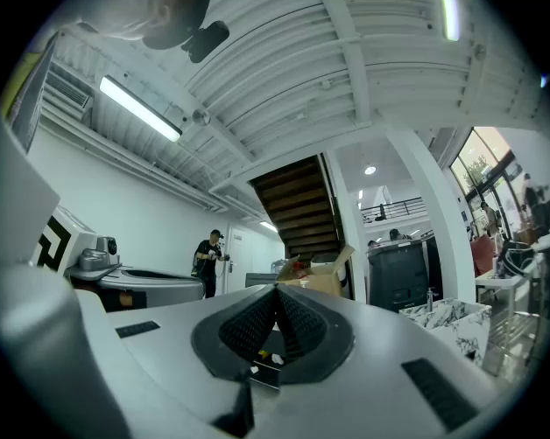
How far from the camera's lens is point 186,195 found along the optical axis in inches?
97.26

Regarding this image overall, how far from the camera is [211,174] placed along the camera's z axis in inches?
92.12

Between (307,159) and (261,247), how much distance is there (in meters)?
3.219

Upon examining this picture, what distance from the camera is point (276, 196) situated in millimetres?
2495

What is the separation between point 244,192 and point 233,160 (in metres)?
0.673

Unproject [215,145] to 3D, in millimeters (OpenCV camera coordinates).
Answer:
(-901, -1126, 1766)

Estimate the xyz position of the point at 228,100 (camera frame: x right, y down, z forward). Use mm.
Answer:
(-542, -1376, 1168)

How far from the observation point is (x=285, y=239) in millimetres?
3137

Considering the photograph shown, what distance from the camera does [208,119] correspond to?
109.0 centimetres

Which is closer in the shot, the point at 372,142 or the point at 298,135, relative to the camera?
the point at 298,135

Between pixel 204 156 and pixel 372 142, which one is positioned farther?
pixel 372 142

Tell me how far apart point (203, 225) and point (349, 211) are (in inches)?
114.66

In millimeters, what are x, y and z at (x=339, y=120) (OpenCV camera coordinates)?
(832, -1290, 1374)

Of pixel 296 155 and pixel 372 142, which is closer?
pixel 296 155

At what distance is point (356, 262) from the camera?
107.3 centimetres

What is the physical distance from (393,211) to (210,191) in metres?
7.956

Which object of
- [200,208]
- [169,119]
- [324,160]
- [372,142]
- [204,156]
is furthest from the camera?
[372,142]

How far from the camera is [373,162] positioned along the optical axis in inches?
181.42

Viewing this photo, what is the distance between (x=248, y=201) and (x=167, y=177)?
5.900 feet

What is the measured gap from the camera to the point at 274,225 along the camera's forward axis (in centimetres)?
289.3

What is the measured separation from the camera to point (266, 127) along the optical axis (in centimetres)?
154.8

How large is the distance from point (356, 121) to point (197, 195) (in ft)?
9.419

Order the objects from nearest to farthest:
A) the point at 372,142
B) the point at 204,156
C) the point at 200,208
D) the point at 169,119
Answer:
the point at 169,119 < the point at 204,156 < the point at 200,208 < the point at 372,142
